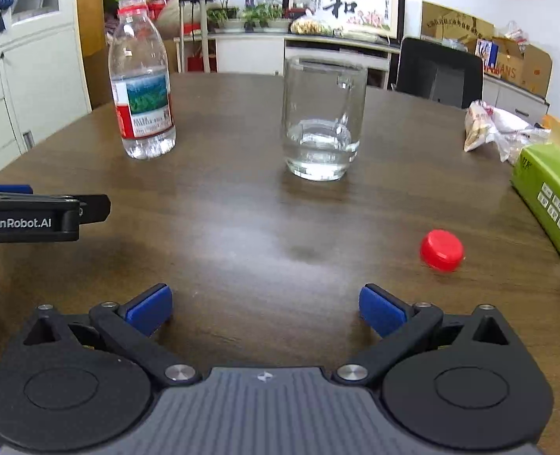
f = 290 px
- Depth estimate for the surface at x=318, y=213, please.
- 22.1 cm
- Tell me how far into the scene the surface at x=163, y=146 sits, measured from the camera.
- 28.6 cm
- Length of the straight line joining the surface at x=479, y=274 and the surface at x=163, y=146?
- 31.4 cm
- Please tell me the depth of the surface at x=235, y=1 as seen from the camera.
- 158.8 cm
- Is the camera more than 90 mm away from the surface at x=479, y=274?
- yes
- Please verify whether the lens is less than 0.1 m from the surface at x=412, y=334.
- yes
